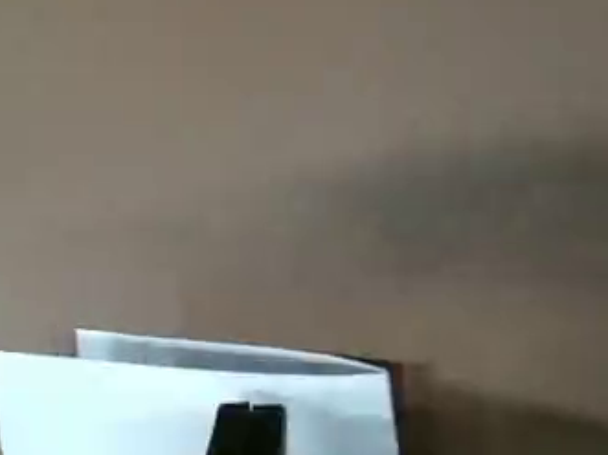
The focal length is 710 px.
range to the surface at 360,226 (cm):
17
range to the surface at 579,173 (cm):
14
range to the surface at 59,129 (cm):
26
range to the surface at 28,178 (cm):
28
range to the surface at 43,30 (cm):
26
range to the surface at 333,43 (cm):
17
